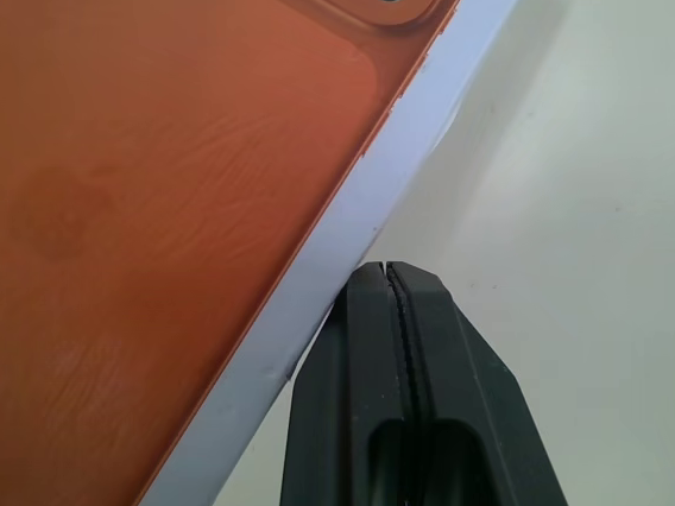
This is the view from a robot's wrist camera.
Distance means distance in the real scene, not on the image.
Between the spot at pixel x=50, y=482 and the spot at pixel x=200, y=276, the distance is 1.7 in.
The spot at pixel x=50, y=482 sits 3.3 in from the camera.
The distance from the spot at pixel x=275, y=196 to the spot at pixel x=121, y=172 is 1.2 in.
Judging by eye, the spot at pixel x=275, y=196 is 3.8 in from the camera.
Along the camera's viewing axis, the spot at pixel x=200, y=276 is 3.6 in out.
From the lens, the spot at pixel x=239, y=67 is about 4.0 in away.
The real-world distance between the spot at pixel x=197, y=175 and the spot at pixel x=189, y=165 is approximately 0.1 in.
